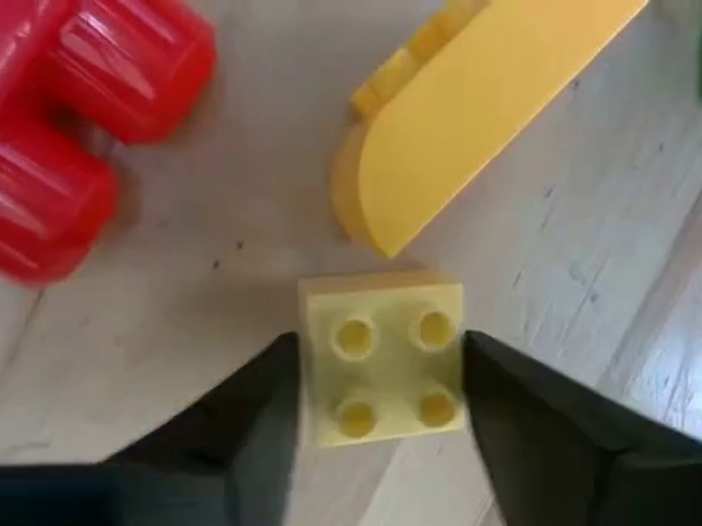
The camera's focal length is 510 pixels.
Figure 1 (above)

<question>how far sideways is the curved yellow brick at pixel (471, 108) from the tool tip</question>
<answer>right by 1 centimetre</answer>
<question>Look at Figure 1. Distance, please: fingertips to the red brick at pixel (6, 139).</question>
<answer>8 centimetres</answer>
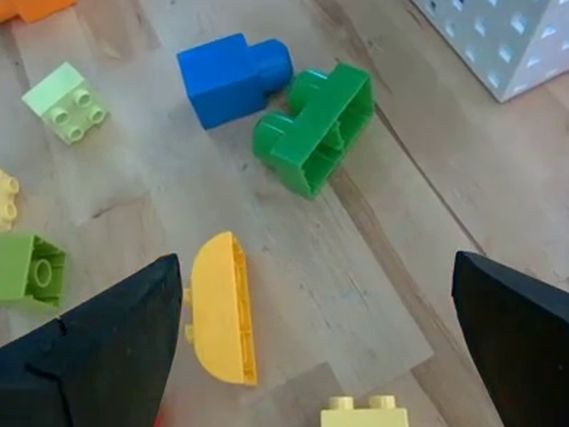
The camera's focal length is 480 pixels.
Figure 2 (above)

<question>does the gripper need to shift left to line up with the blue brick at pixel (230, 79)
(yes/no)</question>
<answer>yes</answer>
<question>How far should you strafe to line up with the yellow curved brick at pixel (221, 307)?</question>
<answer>left by 4 centimetres</answer>
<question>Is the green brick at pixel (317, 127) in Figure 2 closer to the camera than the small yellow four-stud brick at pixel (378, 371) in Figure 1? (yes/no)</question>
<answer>no</answer>
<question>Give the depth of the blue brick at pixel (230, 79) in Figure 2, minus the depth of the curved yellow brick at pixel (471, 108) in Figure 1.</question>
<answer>16 centimetres</answer>
